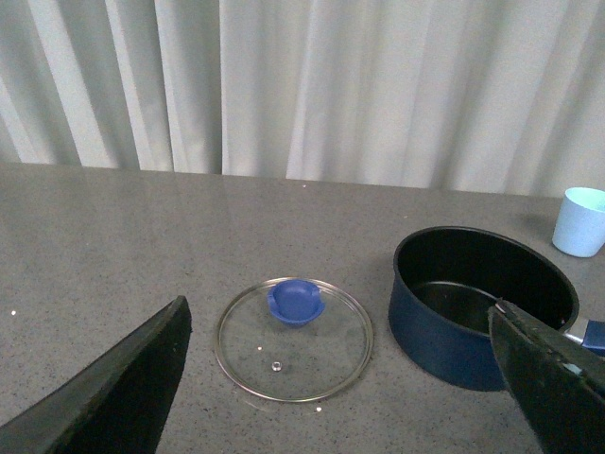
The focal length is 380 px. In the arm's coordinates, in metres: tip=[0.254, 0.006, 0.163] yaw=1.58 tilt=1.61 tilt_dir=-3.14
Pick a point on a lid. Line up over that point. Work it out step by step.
Lid: at (285, 361)
Going straight down, the gripper lands: below the picture
Gap right in the picture ≈ -0.016 m
Gap up in the picture ≈ 0.195 m
Picture right, in the arm's axes = (cos(yaw), sin(yaw)) = (cos(1.58), sin(1.58)) = (-0.009, 1.000)
Picture up, in the arm's axes = (-sin(yaw), cos(yaw)) = (-1.000, -0.009)
Move = gap right * picture right + gap up * picture up = -0.016 * (-0.009, 1.000) + 0.195 * (-1.000, -0.009) = (-0.195, -0.018) m
New position = tip + move = (0.254, 0.006) + (-0.195, -0.018) = (0.059, -0.012) m
Length of the move = sqrt((-0.195)^2 + (-0.018)^2) = 0.196 m
Already lined up (within 0.02 m)? 0.196 >= 0.02, so no
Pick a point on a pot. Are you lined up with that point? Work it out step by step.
Pot: at (455, 271)
Going straight down, the gripper lands: below the picture
Gap right in the picture ≈ 0.192 m
Gap up in the picture ≈ 0.311 m
Picture right, in the arm's axes = (cos(yaw), sin(yaw)) = (cos(1.58), sin(1.58)) = (-0.009, 1.000)
Picture up, in the arm's axes = (-sin(yaw), cos(yaw)) = (-1.000, -0.009)
Move = gap right * picture right + gap up * picture up = 0.192 * (-0.009, 1.000) + 0.311 * (-1.000, -0.009) = (-0.313, 0.189) m
New position = tip + move = (0.254, 0.006) + (-0.313, 0.189) = (-0.059, 0.195) m
Length of the move = sqrt((-0.313)^2 + 0.189^2) = 0.366 m
Lined up (within 0.02 m)? 0.366 >= 0.02, so no
